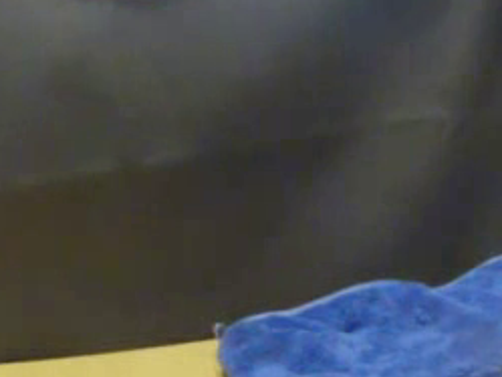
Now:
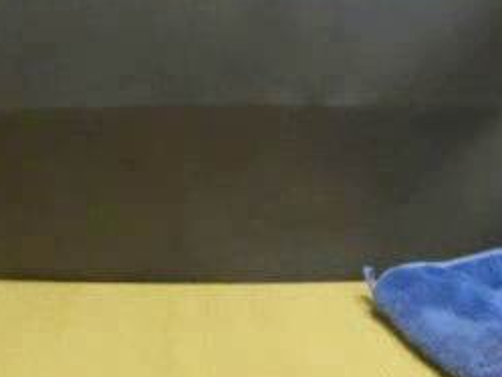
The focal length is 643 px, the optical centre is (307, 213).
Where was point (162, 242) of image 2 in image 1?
[20, 322]
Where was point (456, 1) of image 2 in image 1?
[270, 28]
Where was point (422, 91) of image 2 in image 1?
[246, 130]
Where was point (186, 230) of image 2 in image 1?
[39, 308]
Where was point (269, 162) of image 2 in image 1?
[101, 229]
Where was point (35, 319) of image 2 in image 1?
out of view
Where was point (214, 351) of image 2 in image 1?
out of view
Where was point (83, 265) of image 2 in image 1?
out of view
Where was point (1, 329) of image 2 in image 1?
out of view
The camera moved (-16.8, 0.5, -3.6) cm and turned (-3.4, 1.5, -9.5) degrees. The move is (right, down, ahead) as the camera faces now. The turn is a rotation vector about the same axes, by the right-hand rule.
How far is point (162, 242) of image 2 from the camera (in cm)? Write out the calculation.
Match in image 1: (20, 322)
Lens distortion: too large to triangulate
Depth by eye ~ 61.1 cm
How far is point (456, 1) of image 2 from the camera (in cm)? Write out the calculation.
Match in image 1: (270, 28)
Lens distortion: too large to triangulate
Depth by eye ~ 60.7 cm
